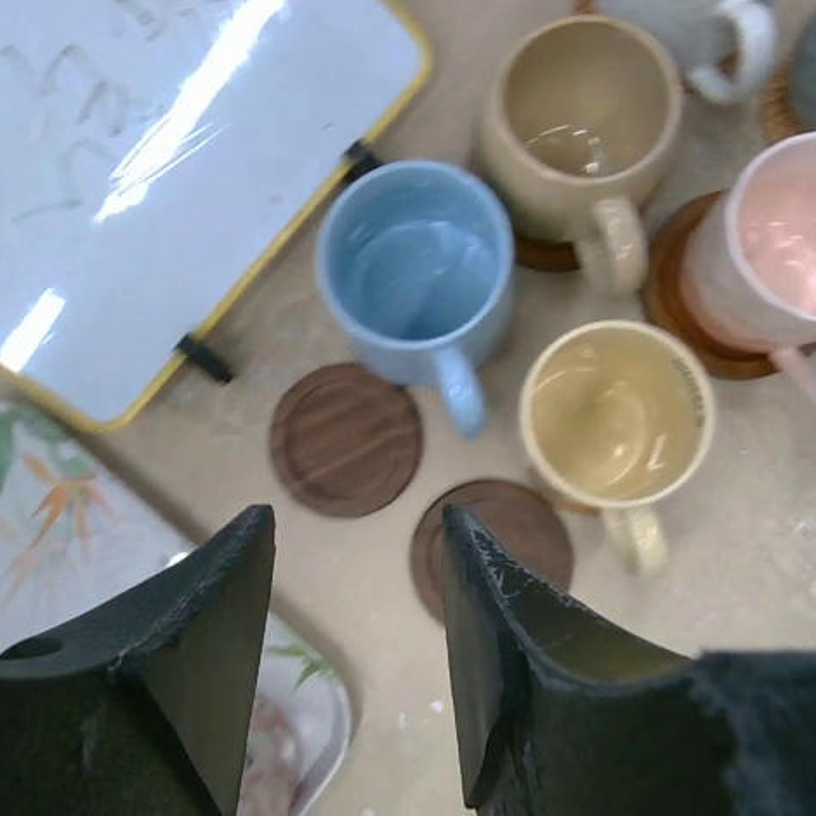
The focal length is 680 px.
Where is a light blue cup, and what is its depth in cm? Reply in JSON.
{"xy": [414, 247], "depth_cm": 39.5}
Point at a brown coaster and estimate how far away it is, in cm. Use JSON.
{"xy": [344, 429], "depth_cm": 39.5}
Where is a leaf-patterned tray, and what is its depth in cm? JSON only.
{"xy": [9, 533], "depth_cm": 40.9}
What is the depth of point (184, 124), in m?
0.361
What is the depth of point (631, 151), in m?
0.357
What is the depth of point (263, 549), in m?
0.129
